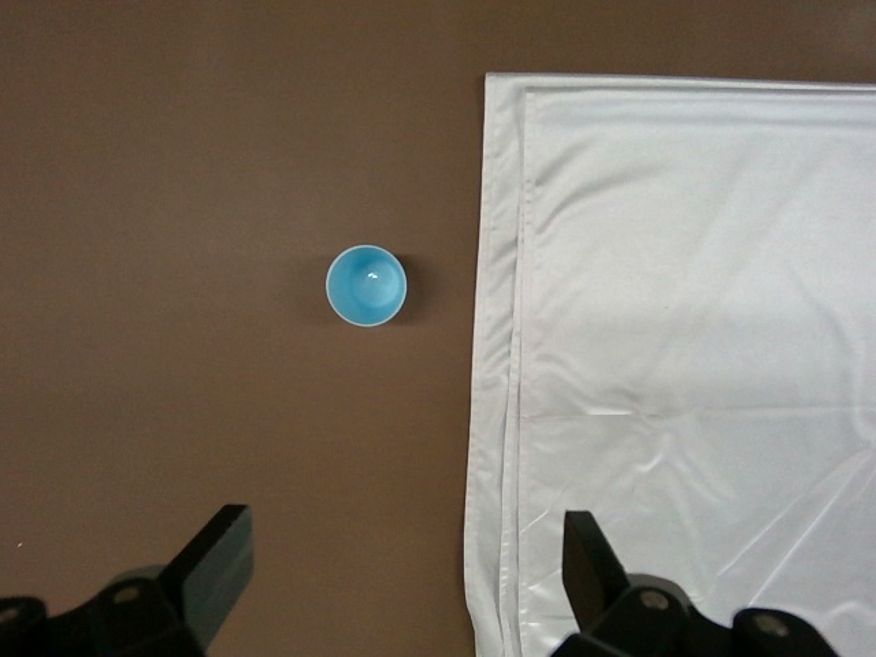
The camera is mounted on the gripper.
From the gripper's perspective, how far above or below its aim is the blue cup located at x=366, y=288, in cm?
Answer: 7.6 cm up
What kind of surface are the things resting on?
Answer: A plain brown surface
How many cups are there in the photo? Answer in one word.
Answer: One
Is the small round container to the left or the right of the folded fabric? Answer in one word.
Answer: Left
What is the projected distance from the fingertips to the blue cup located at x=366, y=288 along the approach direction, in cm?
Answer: 42.3 cm
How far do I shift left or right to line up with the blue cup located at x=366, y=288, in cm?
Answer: 7.3 cm left
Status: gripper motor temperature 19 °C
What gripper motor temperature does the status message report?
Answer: 19 °C
